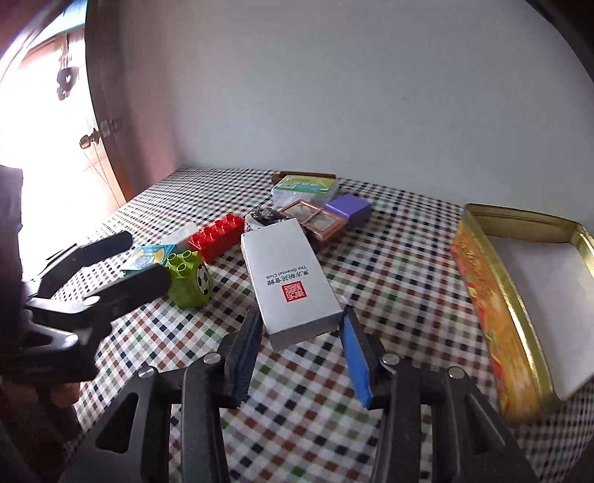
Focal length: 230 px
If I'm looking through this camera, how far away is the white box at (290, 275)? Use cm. I'd say 12.3 centimetres.
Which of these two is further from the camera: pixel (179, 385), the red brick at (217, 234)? The red brick at (217, 234) is further.
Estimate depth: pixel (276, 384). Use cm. Somewhere near 15.0 centimetres.
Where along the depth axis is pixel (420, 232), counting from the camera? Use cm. Somewhere near 25.9 centimetres.
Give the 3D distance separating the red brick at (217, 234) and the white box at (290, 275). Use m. My estimate is 0.149 metres.
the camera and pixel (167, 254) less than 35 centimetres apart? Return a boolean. True
